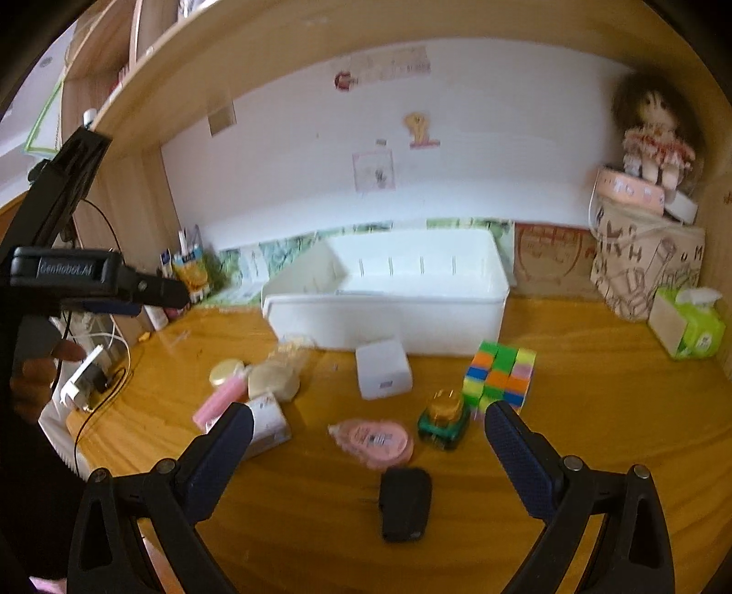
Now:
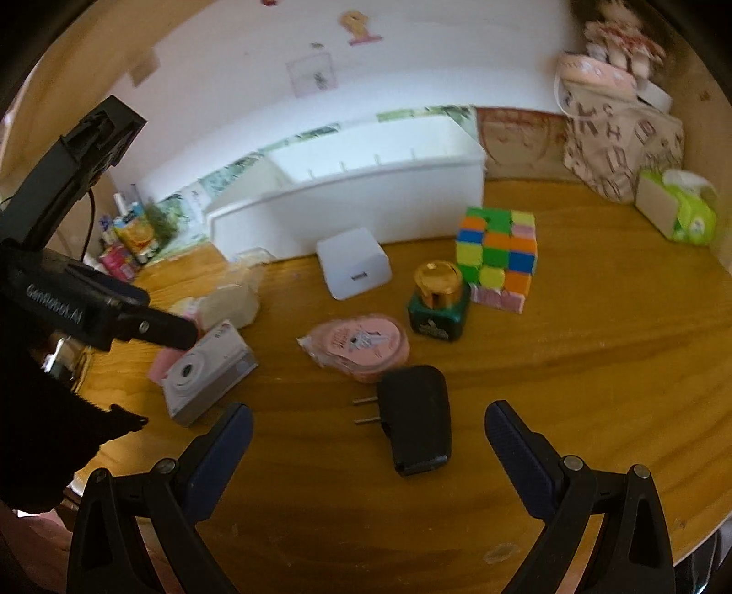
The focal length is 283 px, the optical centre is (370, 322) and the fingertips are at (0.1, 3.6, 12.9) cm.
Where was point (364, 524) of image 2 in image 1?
[350, 570]
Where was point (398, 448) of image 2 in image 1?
[386, 522]
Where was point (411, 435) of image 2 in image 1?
[397, 515]
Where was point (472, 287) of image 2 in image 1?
[473, 410]
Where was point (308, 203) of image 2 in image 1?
[354, 311]
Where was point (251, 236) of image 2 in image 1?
[302, 324]
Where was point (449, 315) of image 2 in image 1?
[447, 433]
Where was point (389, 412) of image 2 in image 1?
[385, 497]
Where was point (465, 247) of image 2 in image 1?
[470, 381]
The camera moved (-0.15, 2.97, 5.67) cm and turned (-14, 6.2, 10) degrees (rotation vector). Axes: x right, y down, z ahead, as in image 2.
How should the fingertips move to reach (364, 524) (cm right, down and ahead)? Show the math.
Same point in image 1: (350, 570)
Lens distortion: too large to triangulate
Depth by eye ≈ 12.3 cm
Right of the camera ≈ -0.3 cm
Down from the camera ≈ 10.8 cm
Offset = (right, down, depth) − fingertips = (-0.3, 10.8, 12.3) − (0.1, 3.6, 12.9) = (-0.4, 7.2, -0.6) cm
Between the fingers? no
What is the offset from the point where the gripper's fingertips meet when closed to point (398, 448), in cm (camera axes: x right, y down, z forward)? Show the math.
Same point in image 1: (386, 522)
Lens distortion: too large to triangulate
Depth by eye ≈ 12.9 cm
Right of the camera ≈ 1.4 cm
Down from the camera ≈ 6.2 cm
Offset = (right, down, depth) − fingertips = (1.4, 6.2, 12.9) − (0.1, 3.6, 12.9) = (1.3, 2.6, 0.0) cm
Between the fingers? no
